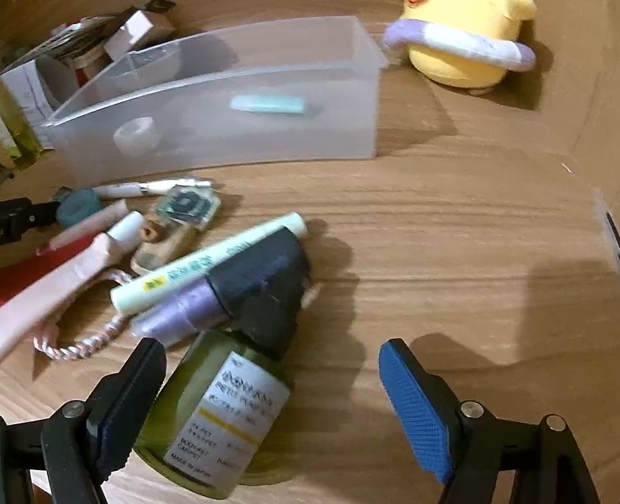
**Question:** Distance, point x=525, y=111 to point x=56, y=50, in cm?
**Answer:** ~52.9 cm

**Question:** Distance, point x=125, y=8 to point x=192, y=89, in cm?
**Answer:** ~33.3 cm

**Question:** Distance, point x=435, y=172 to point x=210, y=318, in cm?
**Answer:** ~17.3 cm

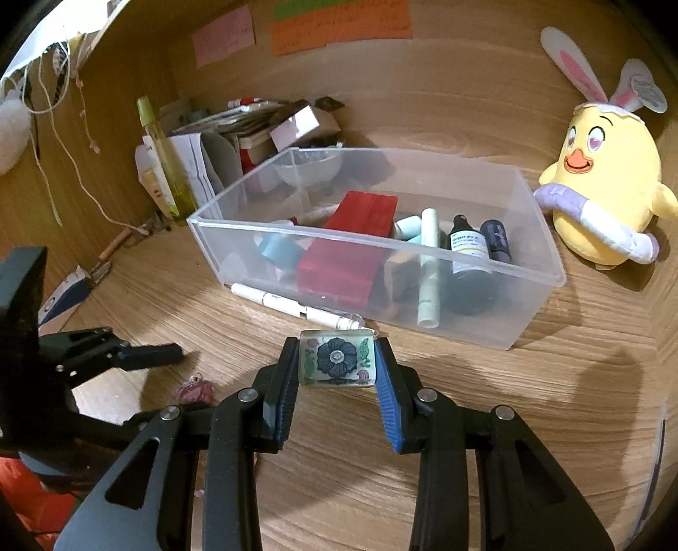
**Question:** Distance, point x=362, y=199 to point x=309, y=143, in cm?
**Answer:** ~14.3 cm

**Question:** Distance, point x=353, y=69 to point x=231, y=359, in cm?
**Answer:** ~37.5 cm

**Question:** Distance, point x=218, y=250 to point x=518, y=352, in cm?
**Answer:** ~24.1 cm

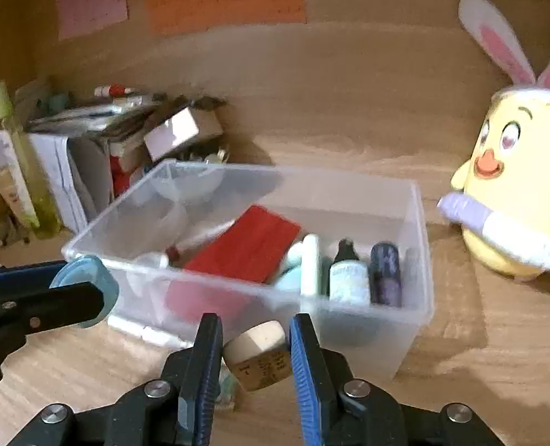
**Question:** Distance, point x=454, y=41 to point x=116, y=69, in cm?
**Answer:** ~44.4 cm

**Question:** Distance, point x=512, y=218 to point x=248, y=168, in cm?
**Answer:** ~24.3 cm

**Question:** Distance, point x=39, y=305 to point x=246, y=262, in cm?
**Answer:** ~17.8 cm

